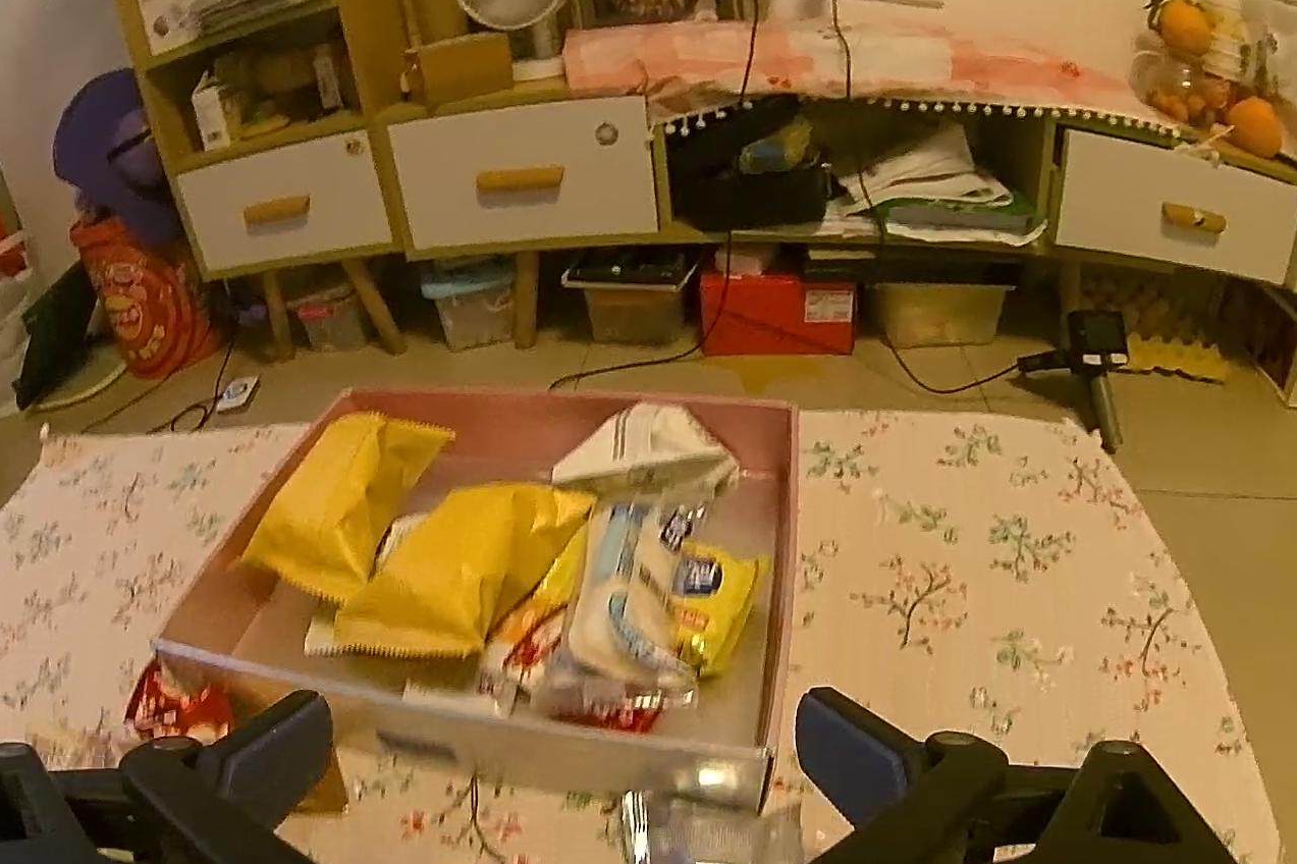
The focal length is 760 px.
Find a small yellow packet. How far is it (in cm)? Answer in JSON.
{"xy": [323, 524], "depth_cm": 31.0}
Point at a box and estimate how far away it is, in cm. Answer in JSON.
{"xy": [770, 313], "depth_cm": 102.0}
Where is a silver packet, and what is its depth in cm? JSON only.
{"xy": [685, 851], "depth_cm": 22.4}
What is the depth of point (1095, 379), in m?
0.802
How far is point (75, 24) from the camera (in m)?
1.077
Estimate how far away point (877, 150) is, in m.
0.890
